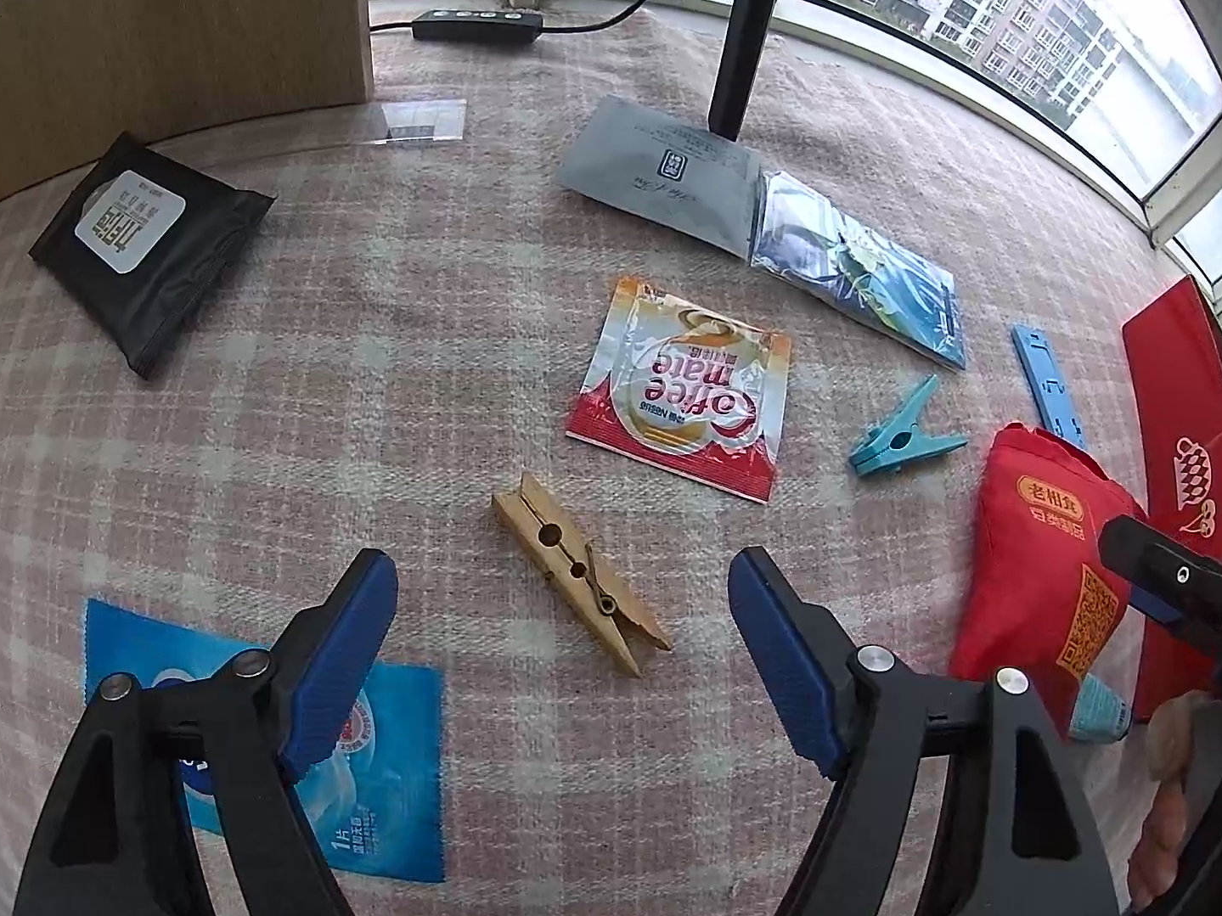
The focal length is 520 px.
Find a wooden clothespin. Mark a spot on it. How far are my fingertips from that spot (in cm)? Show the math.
Where the fingertips would meet: pixel (563, 549), depth: about 13.1 cm
Wooden clothespin: pixel (579, 570), depth: about 12.6 cm
Forward = object depth - fingertip depth = 12.6 - 13.1 = -0.5 cm
Right of the fingertips: about 0.4 cm
Down from the fingertips: about 0.4 cm
Distance = sqrt(forward^2 + right^2 + down^2) = sqrt((-0.5)^2 + 0.4^2 + 0.4^2) = 0.8 cm
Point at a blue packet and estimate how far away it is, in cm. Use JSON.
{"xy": [371, 800], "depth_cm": 10.2}
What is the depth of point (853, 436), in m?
0.158
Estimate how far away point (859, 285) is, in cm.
17.5
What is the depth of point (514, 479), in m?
0.141
